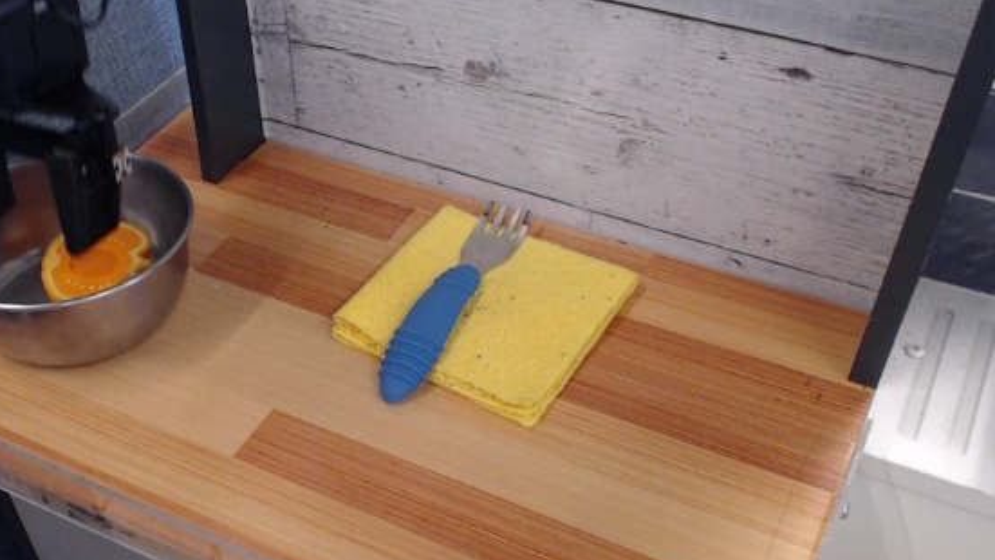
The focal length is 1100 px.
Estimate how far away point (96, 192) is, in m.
0.45
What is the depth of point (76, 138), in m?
0.42
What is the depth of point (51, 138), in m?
0.44
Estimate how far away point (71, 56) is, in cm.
44.1
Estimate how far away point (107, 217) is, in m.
0.47
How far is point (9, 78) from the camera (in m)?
0.41
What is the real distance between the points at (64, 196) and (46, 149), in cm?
2.1
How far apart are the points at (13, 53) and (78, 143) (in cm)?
3.9
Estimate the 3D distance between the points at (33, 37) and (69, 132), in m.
0.04
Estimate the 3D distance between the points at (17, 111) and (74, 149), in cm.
2.6
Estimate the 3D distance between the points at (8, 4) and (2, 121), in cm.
6.0
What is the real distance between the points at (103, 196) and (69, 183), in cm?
3.0
